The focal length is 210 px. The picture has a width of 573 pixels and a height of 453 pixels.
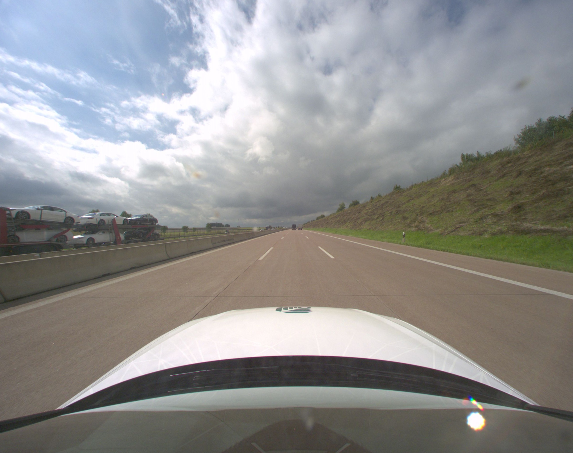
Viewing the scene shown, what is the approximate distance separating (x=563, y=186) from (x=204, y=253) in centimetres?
2359

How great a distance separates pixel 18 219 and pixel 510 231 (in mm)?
32147

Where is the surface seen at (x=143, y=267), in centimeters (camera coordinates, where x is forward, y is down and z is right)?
(850, 167, -584)

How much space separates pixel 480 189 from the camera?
2230cm

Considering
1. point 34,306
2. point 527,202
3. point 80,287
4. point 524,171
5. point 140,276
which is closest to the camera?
point 34,306

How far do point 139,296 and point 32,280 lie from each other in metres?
2.89

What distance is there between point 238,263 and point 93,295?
4859 millimetres

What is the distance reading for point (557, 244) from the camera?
10481mm

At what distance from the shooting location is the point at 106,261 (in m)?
7.26

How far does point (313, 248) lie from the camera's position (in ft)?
49.1

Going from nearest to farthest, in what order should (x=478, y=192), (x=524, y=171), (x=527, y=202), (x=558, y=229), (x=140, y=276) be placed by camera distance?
(x=140, y=276) → (x=558, y=229) → (x=527, y=202) → (x=524, y=171) → (x=478, y=192)

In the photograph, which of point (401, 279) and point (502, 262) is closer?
point (401, 279)

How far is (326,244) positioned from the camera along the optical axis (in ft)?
57.9

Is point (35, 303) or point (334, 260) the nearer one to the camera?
point (35, 303)

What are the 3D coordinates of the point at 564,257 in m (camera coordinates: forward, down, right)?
(9.24, 1.36, 11.81)

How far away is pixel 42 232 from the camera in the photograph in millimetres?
15809

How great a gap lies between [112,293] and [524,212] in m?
22.2

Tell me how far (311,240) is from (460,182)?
22.7 meters

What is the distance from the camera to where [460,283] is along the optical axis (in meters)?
5.54

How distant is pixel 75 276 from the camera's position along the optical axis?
6.13m

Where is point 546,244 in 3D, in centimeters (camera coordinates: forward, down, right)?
(1083, 94, 1292)

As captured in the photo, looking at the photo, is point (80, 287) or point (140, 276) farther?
point (140, 276)

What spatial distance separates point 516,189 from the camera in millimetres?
17872
